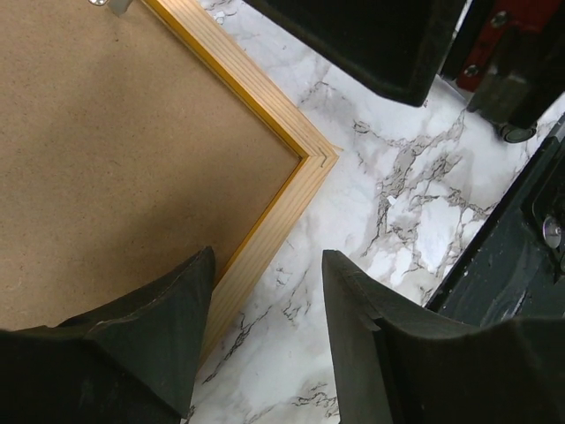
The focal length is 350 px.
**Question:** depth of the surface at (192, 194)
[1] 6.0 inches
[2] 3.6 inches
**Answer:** 1

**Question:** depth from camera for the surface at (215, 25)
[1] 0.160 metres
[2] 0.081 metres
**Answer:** 1

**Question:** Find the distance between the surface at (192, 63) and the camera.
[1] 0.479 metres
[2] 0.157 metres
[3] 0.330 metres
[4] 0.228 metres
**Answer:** 2

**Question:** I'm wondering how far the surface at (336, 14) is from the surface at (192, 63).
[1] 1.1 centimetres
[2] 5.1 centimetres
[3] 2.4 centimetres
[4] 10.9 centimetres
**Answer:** 4

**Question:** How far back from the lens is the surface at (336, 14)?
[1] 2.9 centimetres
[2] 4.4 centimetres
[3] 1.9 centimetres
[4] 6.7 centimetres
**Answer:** 4

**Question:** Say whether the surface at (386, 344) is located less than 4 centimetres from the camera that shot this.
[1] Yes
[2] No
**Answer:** 2

